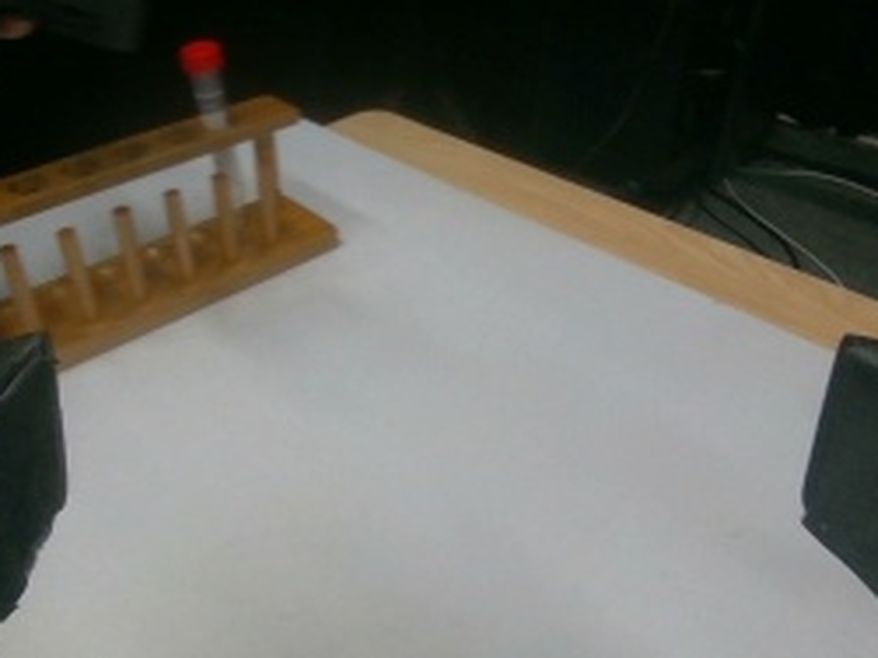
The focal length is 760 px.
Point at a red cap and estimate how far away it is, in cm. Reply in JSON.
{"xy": [201, 50], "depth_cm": 42.7}
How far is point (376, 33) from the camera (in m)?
1.449
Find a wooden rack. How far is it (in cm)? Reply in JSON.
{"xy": [117, 295], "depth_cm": 43.9}
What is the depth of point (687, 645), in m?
0.273
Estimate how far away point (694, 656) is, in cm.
26.9
